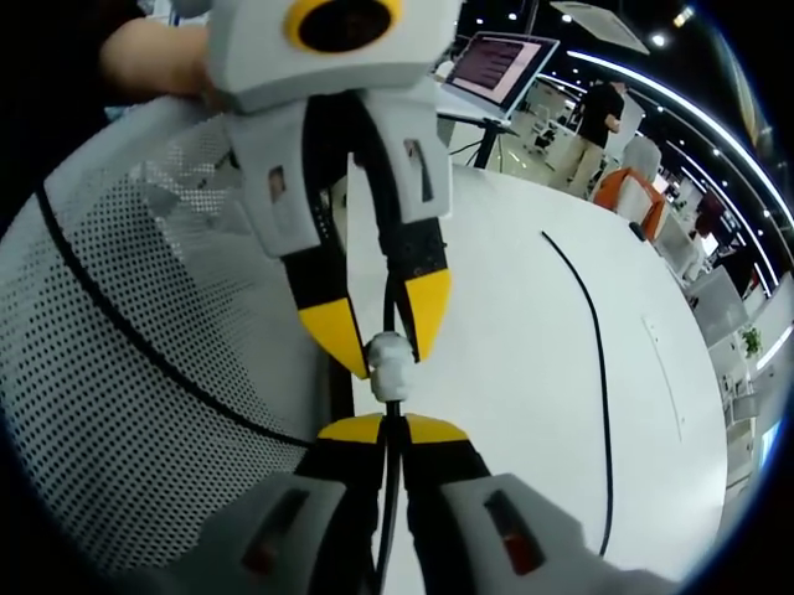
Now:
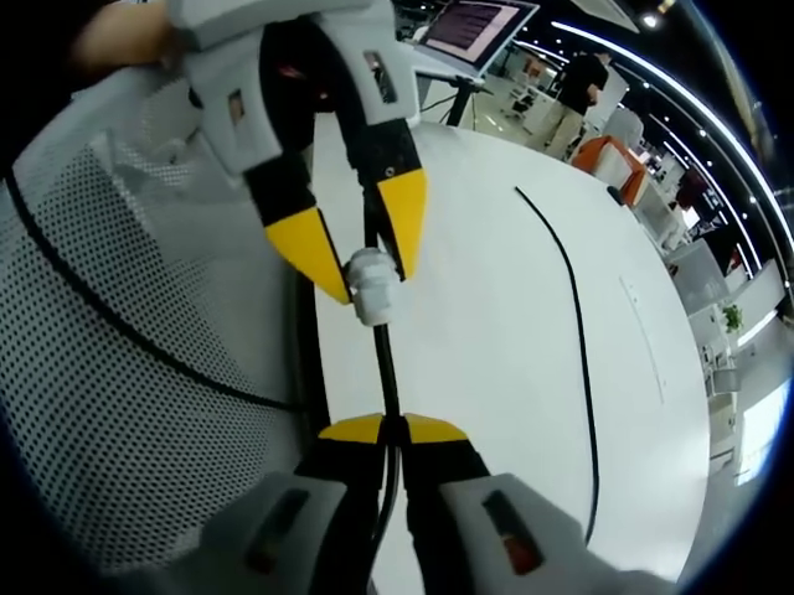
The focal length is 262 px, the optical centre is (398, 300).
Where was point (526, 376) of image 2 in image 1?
[549, 417]
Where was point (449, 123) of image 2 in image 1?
[477, 165]
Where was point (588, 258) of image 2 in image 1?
[611, 299]
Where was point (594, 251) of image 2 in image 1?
[617, 291]
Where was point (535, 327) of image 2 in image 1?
[559, 371]
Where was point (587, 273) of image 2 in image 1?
[609, 314]
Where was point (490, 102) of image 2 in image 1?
[514, 139]
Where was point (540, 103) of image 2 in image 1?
[561, 137]
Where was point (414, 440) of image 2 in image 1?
on the gripper
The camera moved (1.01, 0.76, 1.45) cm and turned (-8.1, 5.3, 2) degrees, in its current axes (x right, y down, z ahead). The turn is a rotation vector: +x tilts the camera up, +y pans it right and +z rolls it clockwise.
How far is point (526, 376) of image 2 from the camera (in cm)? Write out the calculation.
Same point in image 1: (549, 417)
Lens distortion: too large to triangulate
Depth ≈ 24.1 cm
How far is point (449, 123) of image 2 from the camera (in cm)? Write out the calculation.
Same point in image 1: (477, 165)
Lens distortion: too large to triangulate
Depth ≈ 60.8 cm
